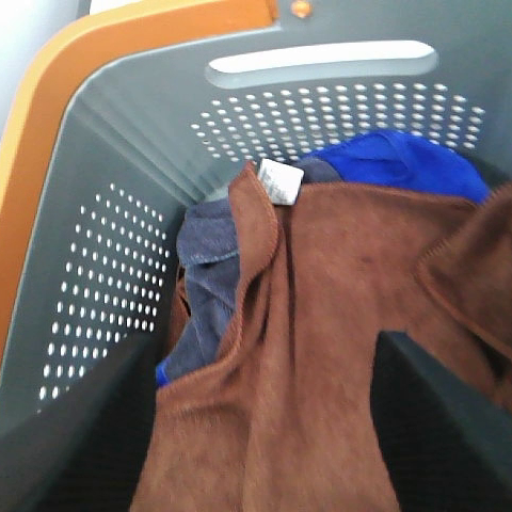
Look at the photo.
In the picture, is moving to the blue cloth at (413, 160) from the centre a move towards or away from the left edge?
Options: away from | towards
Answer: away from
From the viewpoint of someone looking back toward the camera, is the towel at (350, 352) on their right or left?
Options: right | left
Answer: left
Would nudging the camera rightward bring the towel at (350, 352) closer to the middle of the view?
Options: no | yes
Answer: yes
